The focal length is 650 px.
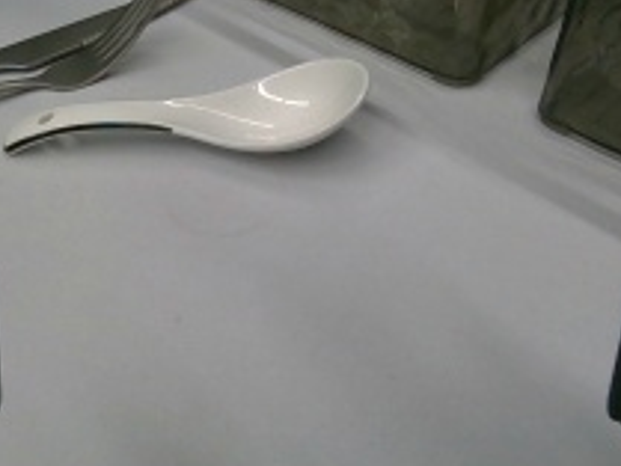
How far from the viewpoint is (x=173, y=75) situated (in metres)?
0.259

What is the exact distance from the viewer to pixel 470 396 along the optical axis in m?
0.163

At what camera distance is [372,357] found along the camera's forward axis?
0.171 meters

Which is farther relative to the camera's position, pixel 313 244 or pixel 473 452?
pixel 313 244

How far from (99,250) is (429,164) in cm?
11.1

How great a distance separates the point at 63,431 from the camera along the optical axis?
15.7 centimetres

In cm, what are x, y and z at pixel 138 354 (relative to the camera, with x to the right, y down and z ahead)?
(-4.7, 3.3, 17.1)

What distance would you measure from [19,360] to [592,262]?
16.2 cm

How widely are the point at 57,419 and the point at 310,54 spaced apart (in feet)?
0.566

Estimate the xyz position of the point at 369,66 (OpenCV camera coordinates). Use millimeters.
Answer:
(22, -65, 257)

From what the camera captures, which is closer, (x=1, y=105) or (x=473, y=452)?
(x=473, y=452)

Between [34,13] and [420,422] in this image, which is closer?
[420,422]

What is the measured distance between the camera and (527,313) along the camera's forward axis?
0.587 feet

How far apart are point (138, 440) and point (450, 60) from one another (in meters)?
0.169

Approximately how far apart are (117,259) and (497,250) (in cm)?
11.3

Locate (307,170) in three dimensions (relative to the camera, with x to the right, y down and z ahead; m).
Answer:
(-0.002, -0.021, 0.219)

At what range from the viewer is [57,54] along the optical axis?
266mm

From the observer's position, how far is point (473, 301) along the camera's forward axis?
18.2 centimetres

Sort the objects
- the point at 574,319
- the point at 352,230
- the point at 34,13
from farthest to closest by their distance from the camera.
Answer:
the point at 34,13, the point at 352,230, the point at 574,319

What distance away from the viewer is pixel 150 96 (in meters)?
0.250

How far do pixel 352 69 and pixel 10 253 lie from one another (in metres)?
0.127

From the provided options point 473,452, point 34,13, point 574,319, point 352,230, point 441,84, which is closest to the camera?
point 473,452

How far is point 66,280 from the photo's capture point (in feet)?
0.620
